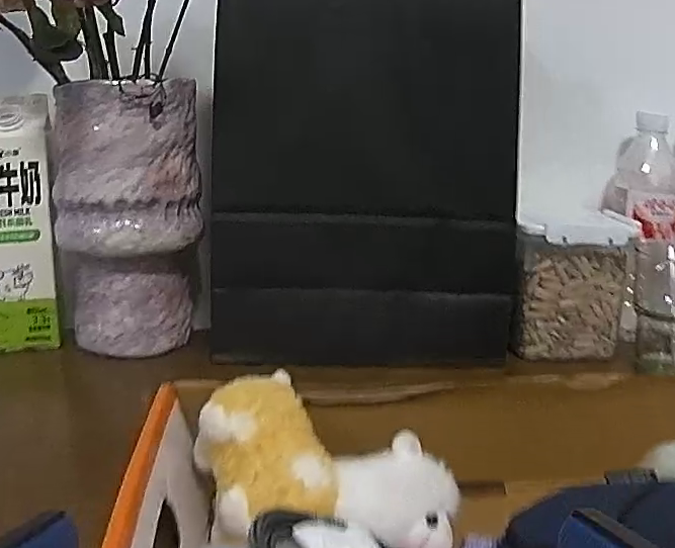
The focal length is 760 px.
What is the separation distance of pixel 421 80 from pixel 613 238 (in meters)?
0.215

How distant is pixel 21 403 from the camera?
538mm

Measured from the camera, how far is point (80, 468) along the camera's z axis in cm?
44.8

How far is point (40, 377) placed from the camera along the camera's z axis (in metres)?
0.593

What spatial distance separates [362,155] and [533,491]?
12.18 inches

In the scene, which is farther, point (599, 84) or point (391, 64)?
point (599, 84)

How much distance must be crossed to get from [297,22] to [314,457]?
1.264 feet

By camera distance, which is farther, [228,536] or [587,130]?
[587,130]

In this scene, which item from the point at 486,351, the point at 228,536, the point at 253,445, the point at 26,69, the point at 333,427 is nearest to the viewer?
the point at 228,536

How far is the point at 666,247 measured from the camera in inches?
25.89

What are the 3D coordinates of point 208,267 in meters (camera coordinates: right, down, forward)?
(-0.118, -0.007, 0.688)

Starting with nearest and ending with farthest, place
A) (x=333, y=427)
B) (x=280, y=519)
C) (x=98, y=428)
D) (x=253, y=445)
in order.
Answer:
(x=280, y=519) < (x=253, y=445) < (x=333, y=427) < (x=98, y=428)

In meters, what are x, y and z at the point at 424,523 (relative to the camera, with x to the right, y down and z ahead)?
(0.041, 0.117, 0.340)

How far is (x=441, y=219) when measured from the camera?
2.039ft

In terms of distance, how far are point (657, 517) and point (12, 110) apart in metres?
0.603

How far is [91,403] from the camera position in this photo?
1.795ft

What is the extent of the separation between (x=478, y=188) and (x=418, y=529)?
1.130ft

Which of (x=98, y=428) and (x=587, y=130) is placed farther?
(x=587, y=130)

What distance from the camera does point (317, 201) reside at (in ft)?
2.037

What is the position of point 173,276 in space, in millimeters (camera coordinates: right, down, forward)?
(-144, 1, 654)

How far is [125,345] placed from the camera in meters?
0.645

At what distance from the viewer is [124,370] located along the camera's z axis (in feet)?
2.029

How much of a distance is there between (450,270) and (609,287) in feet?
0.483
